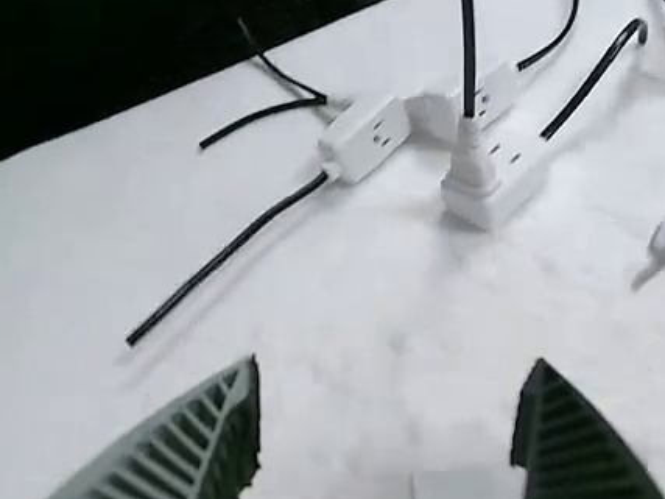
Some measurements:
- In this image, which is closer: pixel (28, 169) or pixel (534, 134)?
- pixel (534, 134)
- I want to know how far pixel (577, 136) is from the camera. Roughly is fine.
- 12 inches
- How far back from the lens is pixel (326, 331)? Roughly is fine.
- 11 inches
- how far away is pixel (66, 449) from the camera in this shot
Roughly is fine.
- 10 inches
